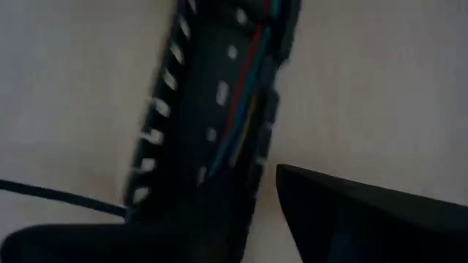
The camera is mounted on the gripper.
Prompt: sideways move needed to align with the black strip near x=20, y=188? (Unit: inches)
Response: 5.1in to the left.

Prompt: In gripper-forward terms, how far away is the black strip near x=20, y=188 from the tips? (Unit: inches)
Response: Approximately 0.6in.

Prompt: If I want the jaws centered on the black strip near x=20, y=188 vertically in the wrist view, how far up or down do I go? (Unit: inches)
Response: 0.7in down.

